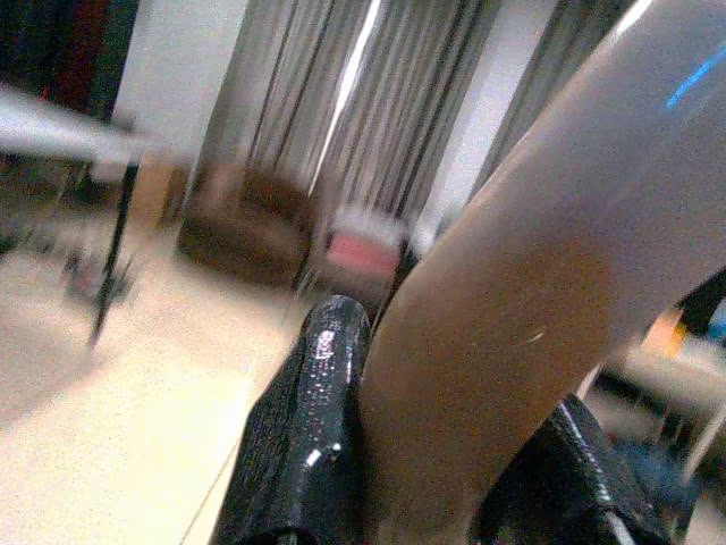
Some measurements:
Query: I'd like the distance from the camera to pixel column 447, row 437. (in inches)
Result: Maybe 2 inches.
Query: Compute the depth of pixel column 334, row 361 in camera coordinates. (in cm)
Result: Estimated at 6 centimetres.
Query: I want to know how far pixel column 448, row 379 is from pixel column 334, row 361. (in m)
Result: 0.02 metres
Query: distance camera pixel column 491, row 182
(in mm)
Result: 61 millimetres, roughly.
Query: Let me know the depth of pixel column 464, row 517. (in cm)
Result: It's roughly 6 centimetres from the lens.
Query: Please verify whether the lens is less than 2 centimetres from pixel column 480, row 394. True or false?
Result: false
